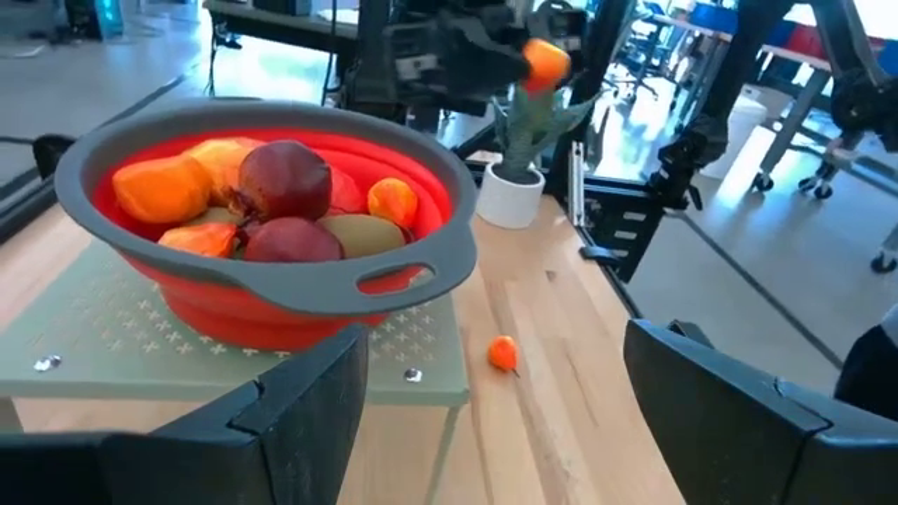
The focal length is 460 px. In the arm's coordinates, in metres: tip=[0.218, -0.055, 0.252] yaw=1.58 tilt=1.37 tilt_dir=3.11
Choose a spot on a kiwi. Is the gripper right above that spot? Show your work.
Kiwi: at (369, 236)
Where the gripper would land: below the image
Error right in the image ≈ -0.047 m
Error up in the image ≈ 0.140 m
Image right, in the arm's axes = (cos(yaw), sin(yaw)) = (cos(1.58), sin(1.58)) = (-0.009, 1.000)
Image up, in the arm's axes = (-sin(yaw), cos(yaw)) = (-1.000, -0.009)
Move = error right * image right + error up * image up = -0.047 * (-0.009, 1.000) + 0.140 * (-1.000, -0.009) = (-0.140, -0.048) m
New position = tip + move = (0.218, -0.055) + (-0.140, -0.048) = (0.078, -0.103) m
Distance to move = sqrt((-0.140)^2 + (-0.048)^2) = 0.148 m
Lined up (within 0.02 m)? 0.148 >= 0.02, so no
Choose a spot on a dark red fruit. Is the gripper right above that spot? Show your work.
Dark red fruit: at (288, 240)
Where the gripper would land: below the image
Error right in the image ≈ -0.077 m
Error up in the image ≈ 0.092 m
Image right, in the arm's axes = (cos(yaw), sin(yaw)) = (cos(1.58), sin(1.58)) = (-0.009, 1.000)
Image up, in the arm's axes = (-sin(yaw), cos(yaw)) = (-1.000, -0.009)
Move = error right * image right + error up * image up = -0.077 * (-0.009, 1.000) + 0.092 * (-1.000, -0.009) = (-0.091, -0.078) m
New position = tip + move = (0.218, -0.055) + (-0.091, -0.078) = (0.127, -0.133) m
Distance to move = sqrt((-0.091)^2 + (-0.078)^2) = 0.120 m
Lined up (within 0.02 m)? 0.120 >= 0.02, so no
